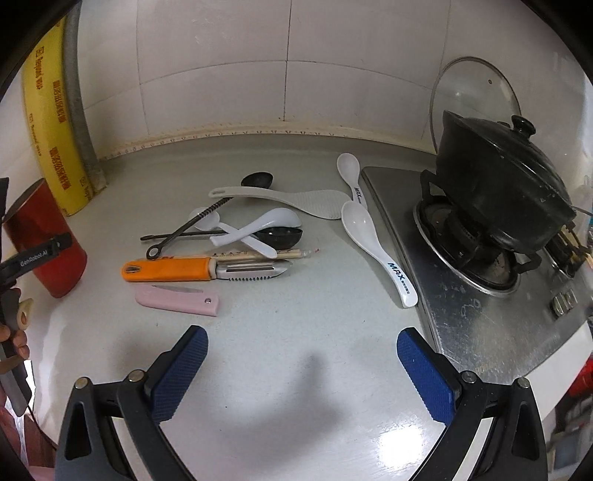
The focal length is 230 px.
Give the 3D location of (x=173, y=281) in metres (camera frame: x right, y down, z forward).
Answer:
(-0.134, 0.024, 0.216)

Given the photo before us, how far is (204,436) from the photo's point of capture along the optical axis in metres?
0.135

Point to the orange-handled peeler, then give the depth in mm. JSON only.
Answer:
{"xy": [200, 269], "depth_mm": 213}

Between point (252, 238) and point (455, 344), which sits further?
point (252, 238)

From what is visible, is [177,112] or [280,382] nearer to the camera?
[280,382]

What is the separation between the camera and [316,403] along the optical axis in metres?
0.163

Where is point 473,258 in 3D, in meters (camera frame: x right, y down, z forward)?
(0.229, 0.000, 0.233)

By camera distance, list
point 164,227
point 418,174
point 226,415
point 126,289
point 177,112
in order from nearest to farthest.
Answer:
1. point 226,415
2. point 126,289
3. point 164,227
4. point 177,112
5. point 418,174

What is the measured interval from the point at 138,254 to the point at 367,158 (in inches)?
17.64

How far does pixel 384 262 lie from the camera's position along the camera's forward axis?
22.9 cm

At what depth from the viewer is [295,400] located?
0.164 metres

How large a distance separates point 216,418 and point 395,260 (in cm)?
26.1

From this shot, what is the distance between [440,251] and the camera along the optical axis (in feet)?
0.784

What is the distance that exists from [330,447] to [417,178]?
0.460 m

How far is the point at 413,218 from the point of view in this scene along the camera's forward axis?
30.4cm

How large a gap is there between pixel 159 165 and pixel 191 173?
97mm

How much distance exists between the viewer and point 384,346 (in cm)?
19.2

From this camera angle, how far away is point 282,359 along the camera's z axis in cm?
18.5
